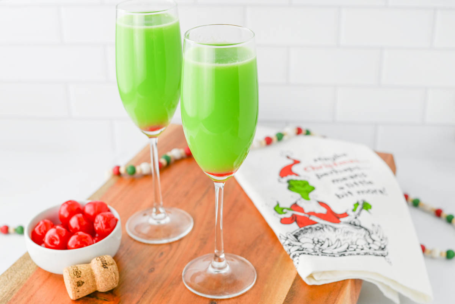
between the white napkin located at <337, 214> and the champagne flute located at <220, 138> which is further from camera
Answer:
the white napkin
Depth to the champagne cork located at <91, 277>, please. In cm, please.
Answer:
about 64.8 centimetres
Which object lies further away from the lens, the point at <286, 38> or the glass foot located at <221, 279>?
Answer:
the point at <286, 38>
